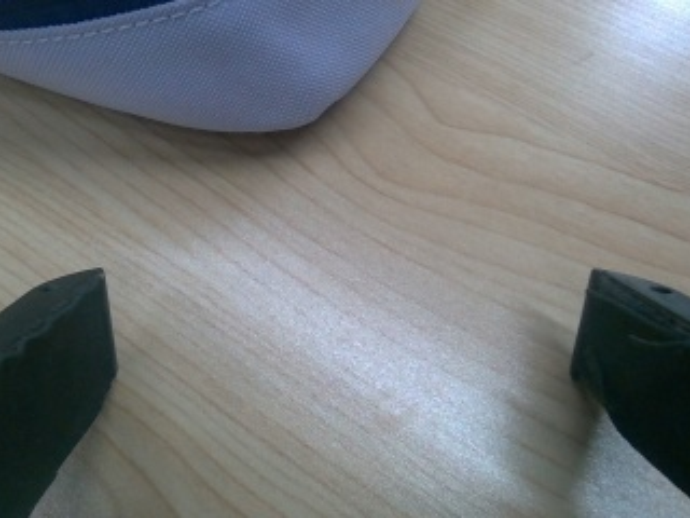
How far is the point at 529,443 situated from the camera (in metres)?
0.09

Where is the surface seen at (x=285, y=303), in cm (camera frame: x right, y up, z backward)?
(-1.3, -1.0, -10.2)

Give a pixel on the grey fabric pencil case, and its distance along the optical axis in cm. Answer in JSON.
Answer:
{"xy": [201, 65], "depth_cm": 8.9}

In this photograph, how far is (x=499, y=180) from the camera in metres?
0.12

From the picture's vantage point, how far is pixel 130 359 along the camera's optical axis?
93 millimetres

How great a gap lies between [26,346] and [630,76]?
162 millimetres

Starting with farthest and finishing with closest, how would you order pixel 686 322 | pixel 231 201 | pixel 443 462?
pixel 231 201 → pixel 443 462 → pixel 686 322

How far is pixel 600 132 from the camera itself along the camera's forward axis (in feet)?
0.43

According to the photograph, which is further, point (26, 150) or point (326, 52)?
point (26, 150)

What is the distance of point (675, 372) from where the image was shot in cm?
6.9

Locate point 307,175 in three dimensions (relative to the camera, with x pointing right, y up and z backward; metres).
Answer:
(-0.010, 0.021, -0.117)

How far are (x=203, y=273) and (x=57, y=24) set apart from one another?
54mm

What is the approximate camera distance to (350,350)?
0.10m

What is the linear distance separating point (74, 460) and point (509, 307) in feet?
0.31

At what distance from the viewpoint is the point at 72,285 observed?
0.239ft

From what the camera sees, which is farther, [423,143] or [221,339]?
[423,143]

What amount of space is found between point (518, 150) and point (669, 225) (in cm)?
3.9

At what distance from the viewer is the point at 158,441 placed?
3.42 inches
